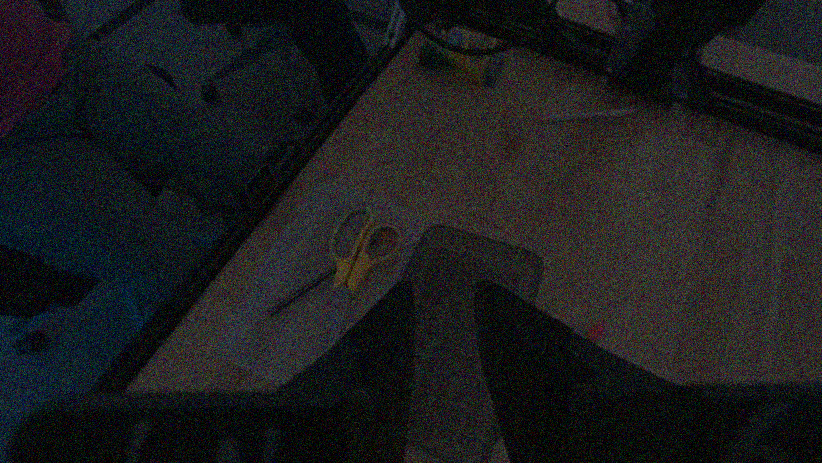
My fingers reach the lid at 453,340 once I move 3.5 centimeters to the right, 20.0 centimeters down and 26.7 centimeters forward.
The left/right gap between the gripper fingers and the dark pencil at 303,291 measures 12.4 centimeters to the left.
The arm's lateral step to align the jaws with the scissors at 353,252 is 7.1 centimeters to the left.
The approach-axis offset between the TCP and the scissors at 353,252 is 33.1 centimeters.
